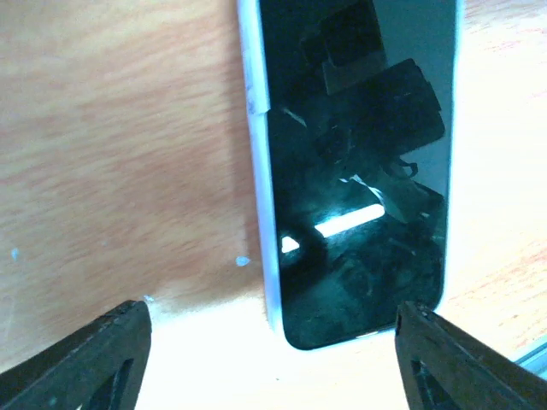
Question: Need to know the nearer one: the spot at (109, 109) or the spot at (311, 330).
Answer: the spot at (109, 109)

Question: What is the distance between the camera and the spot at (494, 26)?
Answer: about 13 cm

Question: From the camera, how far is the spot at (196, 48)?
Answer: about 10 cm

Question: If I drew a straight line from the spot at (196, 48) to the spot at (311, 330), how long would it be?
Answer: about 10 cm

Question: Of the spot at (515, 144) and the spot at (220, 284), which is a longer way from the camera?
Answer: the spot at (515, 144)

